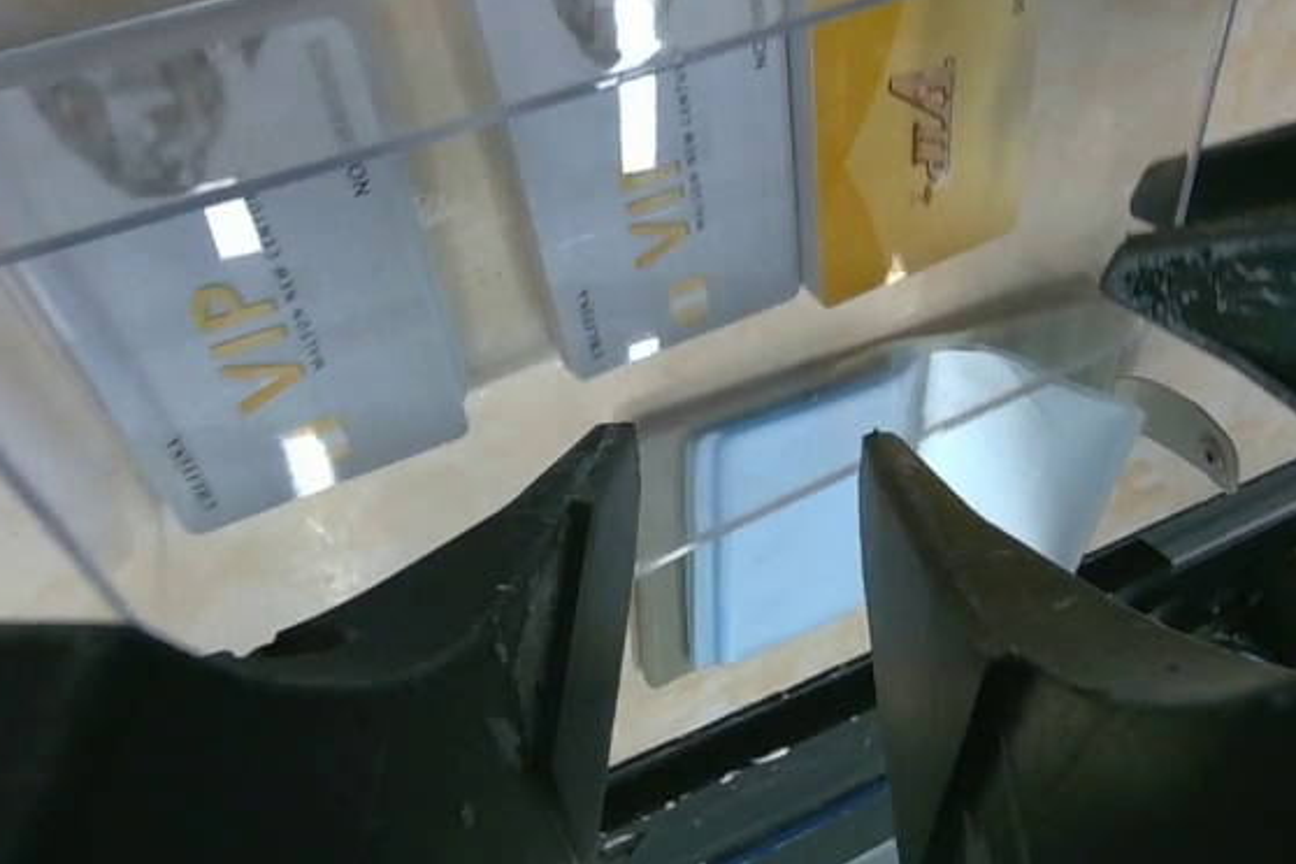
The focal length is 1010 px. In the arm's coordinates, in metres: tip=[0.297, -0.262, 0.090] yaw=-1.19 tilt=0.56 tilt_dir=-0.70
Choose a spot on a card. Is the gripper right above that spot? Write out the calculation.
Card: pixel (653, 163)
Where the gripper would land: (585, 264)
Error right in the picture ≈ 0.015 m
Error up in the picture ≈ 0.018 m
Picture right, in the arm's axes = (cos(yaw), sin(yaw)) = (cos(-1.19), sin(-1.19)) = (0.372, -0.928)
Picture up, in the arm's axes = (-sin(yaw), cos(yaw)) = (0.928, 0.372)
Move = error right · picture right + error up · picture up = 0.015 · (0.372, -0.928) + 0.018 · (0.928, 0.372) = (0.022, -0.007) m
Target = tip + move = (0.297, -0.262) + (0.022, -0.007) = (0.319, -0.269) m
Distance to move = √(0.022² + (-0.007)²) = 0.023 m
Lined up (within 0.02 m)? 0.023 ≥ 0.02, so no
